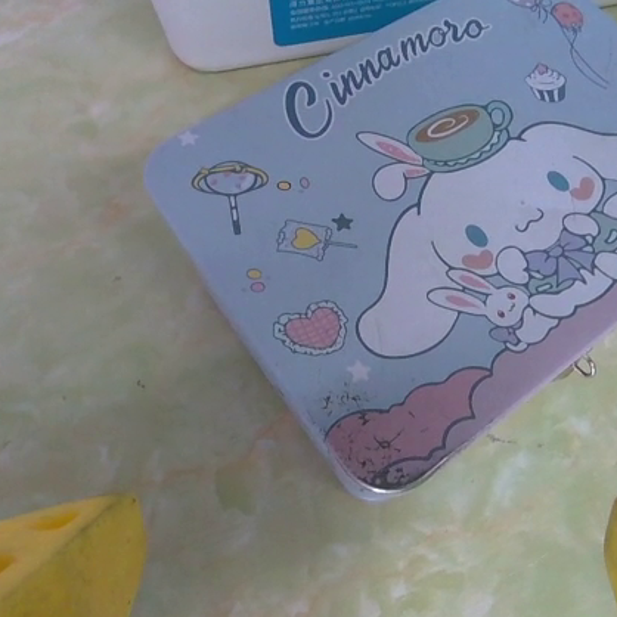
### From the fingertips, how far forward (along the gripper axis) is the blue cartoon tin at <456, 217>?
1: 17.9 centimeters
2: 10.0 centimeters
2: 10.0 centimeters

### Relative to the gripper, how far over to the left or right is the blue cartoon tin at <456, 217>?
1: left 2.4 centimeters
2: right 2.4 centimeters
2: right 2.4 centimeters

